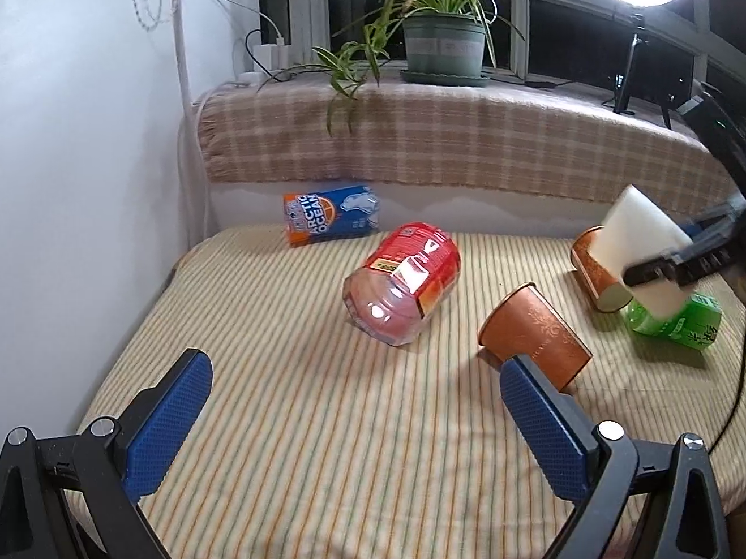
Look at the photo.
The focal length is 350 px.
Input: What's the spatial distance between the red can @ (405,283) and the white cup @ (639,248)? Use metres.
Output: about 0.186 metres
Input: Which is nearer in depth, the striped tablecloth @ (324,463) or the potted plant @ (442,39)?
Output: the striped tablecloth
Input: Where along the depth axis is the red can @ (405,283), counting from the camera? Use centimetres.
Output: about 26.4 centimetres
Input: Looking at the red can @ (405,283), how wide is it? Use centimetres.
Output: about 7.0 centimetres
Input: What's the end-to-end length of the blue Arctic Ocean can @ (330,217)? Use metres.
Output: about 0.120 metres
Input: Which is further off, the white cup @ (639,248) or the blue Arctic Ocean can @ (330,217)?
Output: the blue Arctic Ocean can
